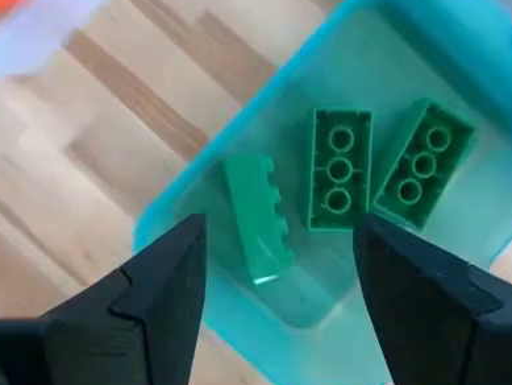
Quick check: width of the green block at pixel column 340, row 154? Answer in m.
Just about 0.031 m.
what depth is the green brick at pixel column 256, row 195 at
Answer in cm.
Close to 20.9 cm.
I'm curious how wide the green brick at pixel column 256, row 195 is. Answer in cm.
That'd be about 2.0 cm.
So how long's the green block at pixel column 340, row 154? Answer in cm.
I make the green block at pixel column 340, row 154 about 6.1 cm.
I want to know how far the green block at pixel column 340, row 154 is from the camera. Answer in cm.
I'd estimate 22.5 cm.
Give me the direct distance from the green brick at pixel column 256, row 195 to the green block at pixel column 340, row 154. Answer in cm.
About 5.1 cm.
